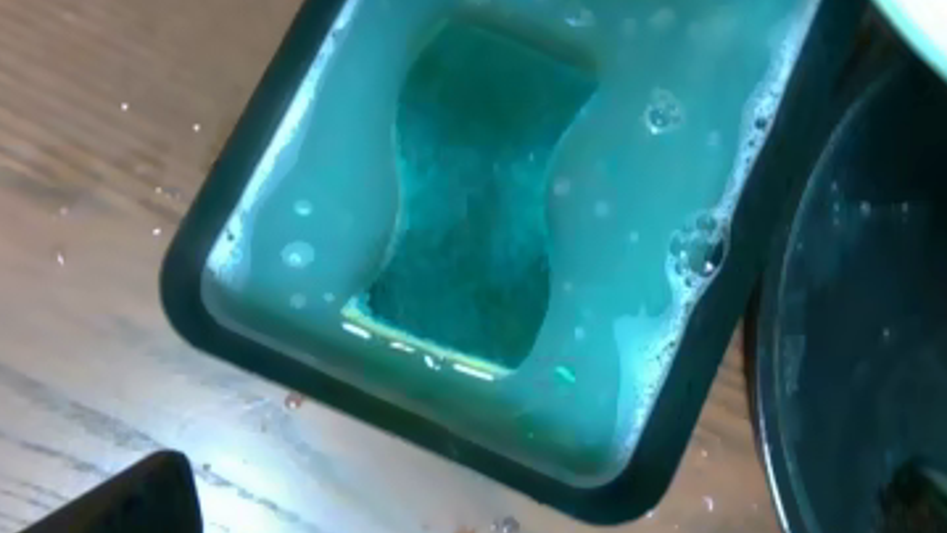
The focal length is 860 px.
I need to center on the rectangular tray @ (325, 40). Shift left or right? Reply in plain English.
With respect to the fingers, the rectangular tray @ (325, 40) is located on the left.

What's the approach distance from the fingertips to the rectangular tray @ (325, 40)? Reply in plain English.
The gripper's remaining advance to be level with the rectangular tray @ (325, 40) is 25.0 cm.

